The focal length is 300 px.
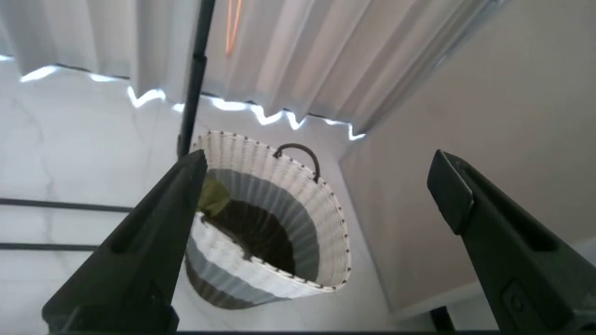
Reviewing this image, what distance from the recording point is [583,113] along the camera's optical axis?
2.564 feet

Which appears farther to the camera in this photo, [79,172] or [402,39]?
[402,39]

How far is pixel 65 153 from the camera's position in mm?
1100

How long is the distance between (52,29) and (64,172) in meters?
0.580

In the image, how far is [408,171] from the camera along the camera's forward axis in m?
1.267

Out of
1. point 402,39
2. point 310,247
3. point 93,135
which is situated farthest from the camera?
point 402,39

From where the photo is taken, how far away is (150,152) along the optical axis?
1.241 metres

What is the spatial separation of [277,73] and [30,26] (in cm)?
96.8

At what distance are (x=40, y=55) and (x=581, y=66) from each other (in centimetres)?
186.0

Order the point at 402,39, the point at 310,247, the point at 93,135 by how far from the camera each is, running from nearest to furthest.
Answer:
the point at 310,247, the point at 93,135, the point at 402,39

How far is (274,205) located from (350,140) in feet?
3.050

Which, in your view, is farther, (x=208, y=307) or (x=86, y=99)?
(x=86, y=99)

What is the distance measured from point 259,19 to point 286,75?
30.0 cm

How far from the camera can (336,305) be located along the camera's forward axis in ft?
3.814

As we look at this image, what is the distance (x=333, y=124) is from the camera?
6.022 feet

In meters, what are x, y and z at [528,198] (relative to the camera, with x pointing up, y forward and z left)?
(-0.087, 0.863, -0.685)

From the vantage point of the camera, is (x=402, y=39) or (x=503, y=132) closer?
(x=503, y=132)

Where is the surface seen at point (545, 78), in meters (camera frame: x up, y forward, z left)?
(0.268, 0.869, -0.742)

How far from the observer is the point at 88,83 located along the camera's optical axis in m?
1.309

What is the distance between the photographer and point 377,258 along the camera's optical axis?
133.1cm

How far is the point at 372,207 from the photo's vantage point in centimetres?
141.3

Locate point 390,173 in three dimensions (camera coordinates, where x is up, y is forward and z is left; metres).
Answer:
(-0.021, 1.347, -0.432)

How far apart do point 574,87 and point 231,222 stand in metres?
1.110
